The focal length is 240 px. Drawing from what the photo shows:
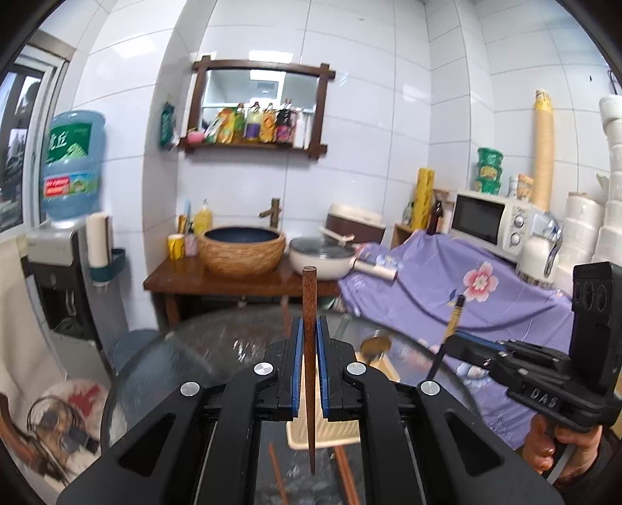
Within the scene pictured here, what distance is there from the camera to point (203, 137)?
0.971 meters

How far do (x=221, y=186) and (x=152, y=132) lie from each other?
500 mm

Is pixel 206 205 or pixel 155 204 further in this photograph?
pixel 206 205

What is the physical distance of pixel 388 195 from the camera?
1.361 m

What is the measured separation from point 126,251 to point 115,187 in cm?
26.7

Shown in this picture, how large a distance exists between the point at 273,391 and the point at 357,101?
146.1 centimetres

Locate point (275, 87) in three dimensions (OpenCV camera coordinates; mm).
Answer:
(-190, -942, 1028)

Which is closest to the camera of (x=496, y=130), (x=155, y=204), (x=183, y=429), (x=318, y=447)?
(x=183, y=429)

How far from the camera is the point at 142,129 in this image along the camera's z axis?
0.631 m

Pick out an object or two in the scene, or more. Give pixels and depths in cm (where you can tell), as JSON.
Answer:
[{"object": "woven basin", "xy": [240, 248], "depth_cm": 84.0}, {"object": "glass table", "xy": [186, 357]}, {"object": "microwave", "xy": [493, 222], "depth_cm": 79.3}]

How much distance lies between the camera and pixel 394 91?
1139 millimetres

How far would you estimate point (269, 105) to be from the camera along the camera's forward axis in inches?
39.85

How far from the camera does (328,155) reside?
1.215 m

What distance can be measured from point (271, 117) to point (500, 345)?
3.999 feet

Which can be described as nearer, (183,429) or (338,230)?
(183,429)

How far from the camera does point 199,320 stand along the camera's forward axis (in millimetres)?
612

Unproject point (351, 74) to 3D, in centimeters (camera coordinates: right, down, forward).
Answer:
(23.8, -109.7, 106.2)

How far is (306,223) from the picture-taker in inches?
51.77
